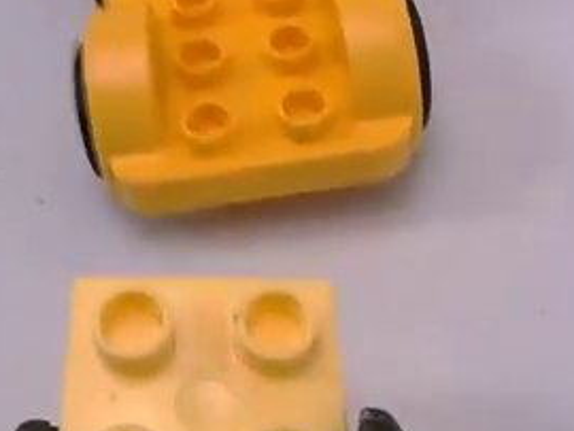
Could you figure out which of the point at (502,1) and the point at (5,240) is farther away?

point at (502,1)

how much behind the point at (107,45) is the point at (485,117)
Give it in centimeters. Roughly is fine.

3

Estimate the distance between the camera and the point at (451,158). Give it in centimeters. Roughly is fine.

16

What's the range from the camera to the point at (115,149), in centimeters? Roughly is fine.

14

